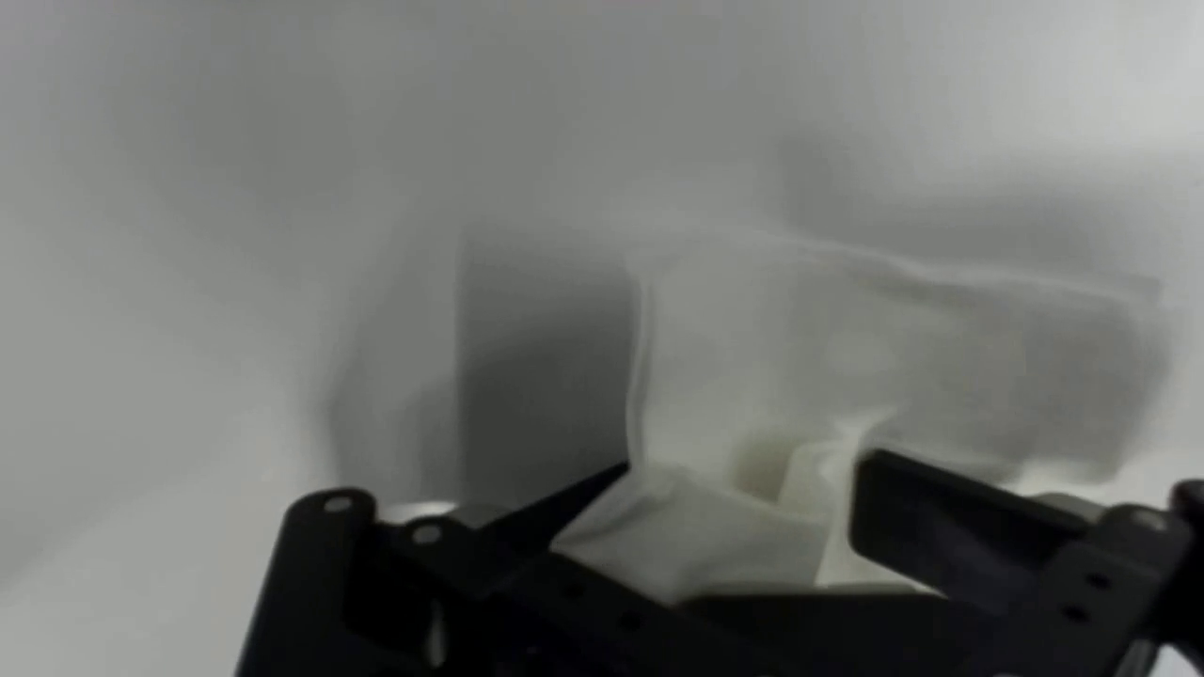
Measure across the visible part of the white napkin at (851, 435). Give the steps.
Actual size ≈ 10.4 cm
Edges: (629, 408), (1117, 468)
Size in pixels = sqrt((1117 - 629)^2 + (468 - 408)^2) = 492 px
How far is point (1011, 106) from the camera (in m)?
0.118
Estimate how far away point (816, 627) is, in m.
0.088
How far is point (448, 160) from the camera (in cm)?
11.4
